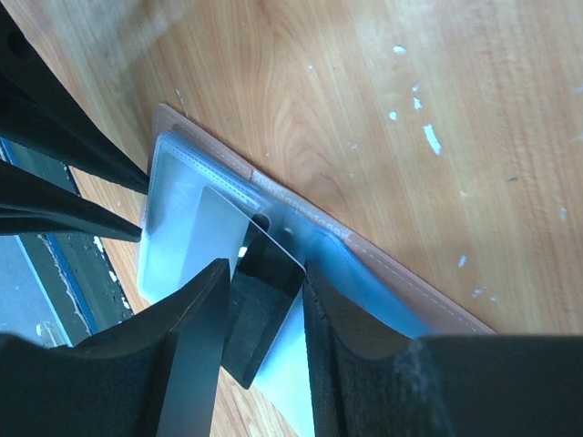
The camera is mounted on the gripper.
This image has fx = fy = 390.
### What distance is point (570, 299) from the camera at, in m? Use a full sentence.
Point (570, 299) has a depth from the camera of 0.108 m.

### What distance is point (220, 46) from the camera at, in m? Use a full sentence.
Point (220, 46) has a depth from the camera of 0.141 m.

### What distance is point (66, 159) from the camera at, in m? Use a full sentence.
Point (66, 159) has a depth from the camera of 0.168 m.

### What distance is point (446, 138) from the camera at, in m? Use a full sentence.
Point (446, 138) has a depth from the camera of 0.110 m.

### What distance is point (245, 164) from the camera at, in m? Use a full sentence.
Point (245, 164) has a depth from the camera of 0.154 m.

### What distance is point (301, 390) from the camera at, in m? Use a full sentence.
Point (301, 390) has a depth from the camera of 0.177 m.

